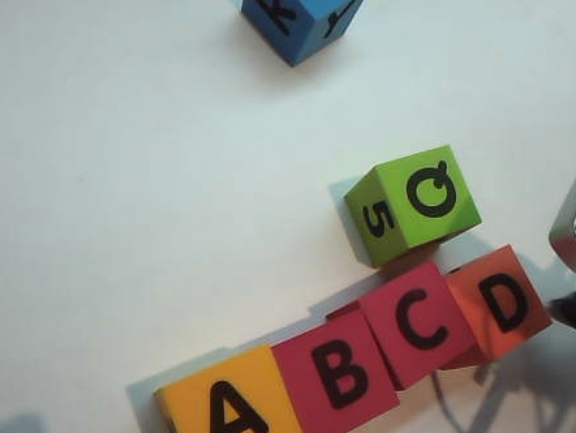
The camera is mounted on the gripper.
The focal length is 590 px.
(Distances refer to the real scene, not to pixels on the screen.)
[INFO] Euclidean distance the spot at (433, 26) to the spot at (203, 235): 0.231 metres.
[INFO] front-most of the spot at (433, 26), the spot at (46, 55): The spot at (46, 55).
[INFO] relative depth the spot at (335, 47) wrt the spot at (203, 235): 0.063 metres.
